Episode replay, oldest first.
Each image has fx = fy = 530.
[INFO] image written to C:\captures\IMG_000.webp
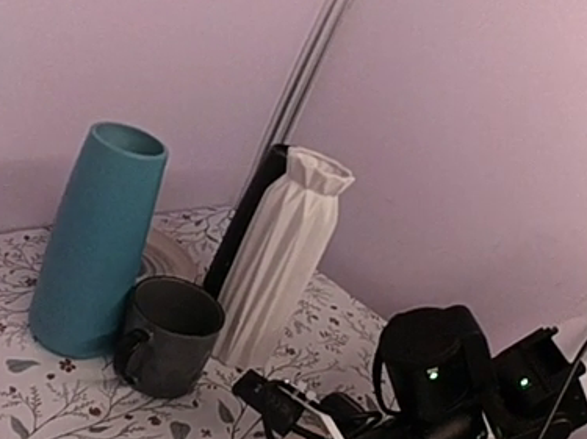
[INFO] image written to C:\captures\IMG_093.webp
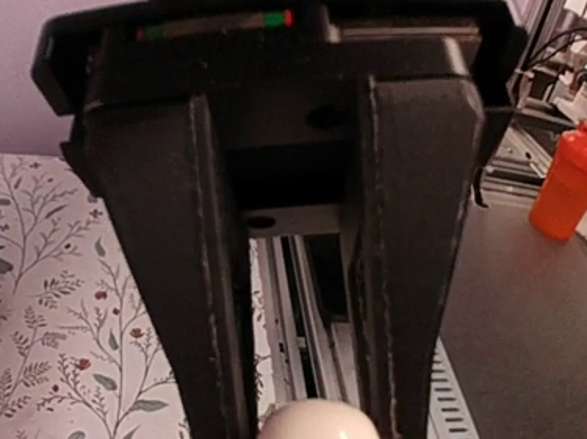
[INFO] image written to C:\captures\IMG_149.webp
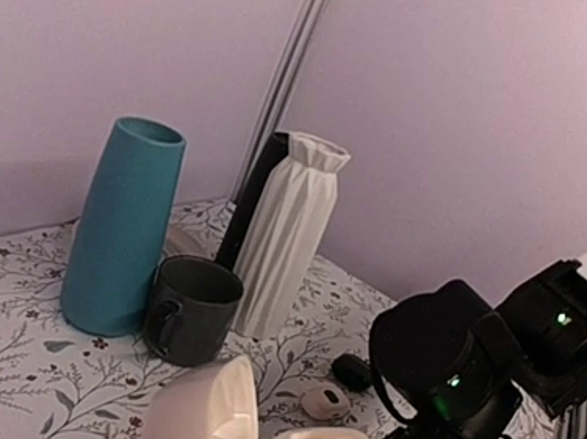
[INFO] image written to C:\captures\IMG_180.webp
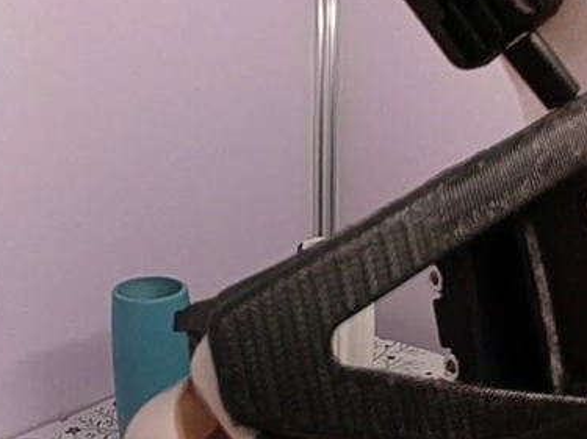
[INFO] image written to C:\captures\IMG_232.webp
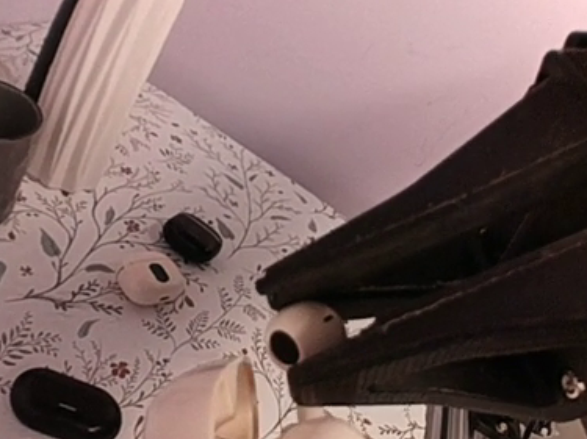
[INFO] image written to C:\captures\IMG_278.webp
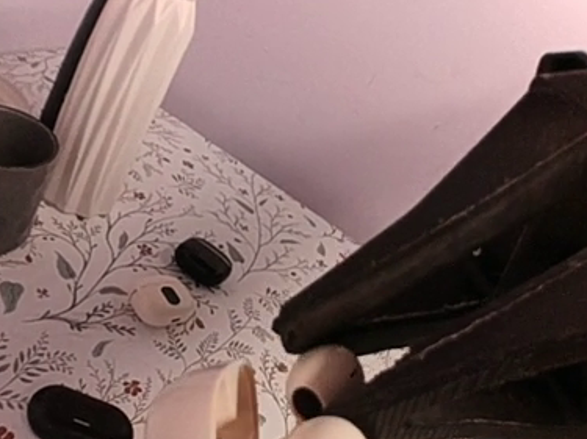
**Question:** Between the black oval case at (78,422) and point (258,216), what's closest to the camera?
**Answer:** It looks like the black oval case at (78,422) is nearer.

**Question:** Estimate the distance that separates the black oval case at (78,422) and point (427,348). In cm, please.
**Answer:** Just about 26.0 cm.

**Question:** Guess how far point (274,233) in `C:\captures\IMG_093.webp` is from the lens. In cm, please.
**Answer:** Looks like 14.4 cm.

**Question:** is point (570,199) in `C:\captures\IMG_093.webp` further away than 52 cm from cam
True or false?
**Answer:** true

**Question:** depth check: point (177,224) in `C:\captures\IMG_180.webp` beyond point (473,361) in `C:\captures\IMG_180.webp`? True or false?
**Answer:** true

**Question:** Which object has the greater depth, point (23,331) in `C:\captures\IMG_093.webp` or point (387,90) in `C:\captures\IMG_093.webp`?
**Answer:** Point (23,331) in `C:\captures\IMG_093.webp` sits farther back.

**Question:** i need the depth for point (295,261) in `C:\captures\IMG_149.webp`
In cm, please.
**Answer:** About 59.1 cm.

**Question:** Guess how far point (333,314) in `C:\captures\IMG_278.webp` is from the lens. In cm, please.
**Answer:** 9.4 cm or so.

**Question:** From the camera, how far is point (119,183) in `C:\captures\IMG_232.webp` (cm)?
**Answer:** Its depth is about 50.4 cm.

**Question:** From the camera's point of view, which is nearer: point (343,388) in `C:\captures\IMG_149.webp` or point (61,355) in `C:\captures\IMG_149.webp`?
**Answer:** Point (61,355) in `C:\captures\IMG_149.webp`, it seems.

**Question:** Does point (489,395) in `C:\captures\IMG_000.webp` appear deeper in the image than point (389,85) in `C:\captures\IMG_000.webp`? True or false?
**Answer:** false

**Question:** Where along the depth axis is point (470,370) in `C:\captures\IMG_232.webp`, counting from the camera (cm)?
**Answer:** That's 10.9 cm.

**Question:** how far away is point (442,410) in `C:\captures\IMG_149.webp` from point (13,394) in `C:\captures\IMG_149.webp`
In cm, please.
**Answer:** ~35.5 cm

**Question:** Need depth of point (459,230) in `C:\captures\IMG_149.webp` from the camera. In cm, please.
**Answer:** 85.3 cm from the camera.

